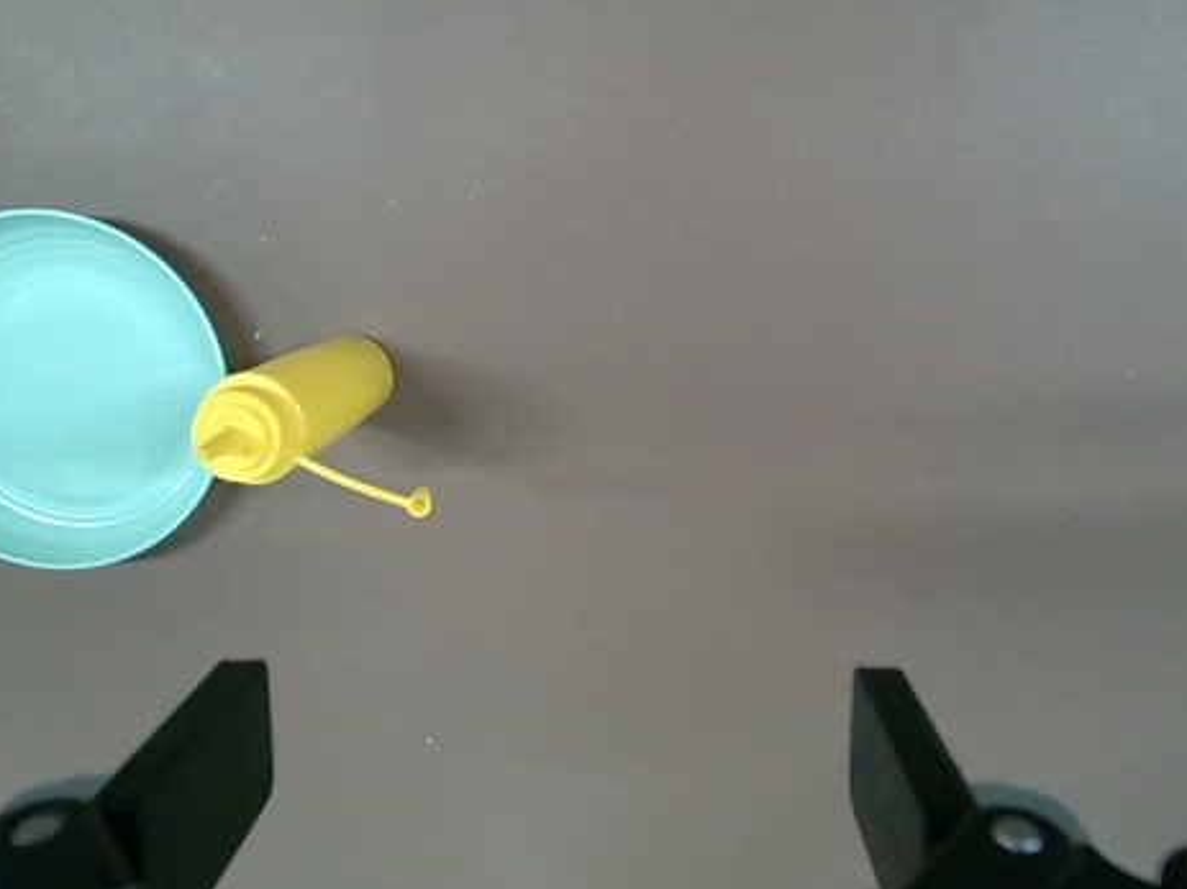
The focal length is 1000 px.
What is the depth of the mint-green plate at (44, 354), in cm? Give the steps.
Physical size ≈ 19.5 cm
Edges: (21, 562), (63, 213)
Size in pixels = √((63 − 21)² + (562 − 213)²) = 352 px
Distance = focal length × physical size / size in pixels = 1000 × 19.5 / 352 = 55.4 cm
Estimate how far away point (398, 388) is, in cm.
54.4
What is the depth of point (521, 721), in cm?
57.0
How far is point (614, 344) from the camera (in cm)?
53.7
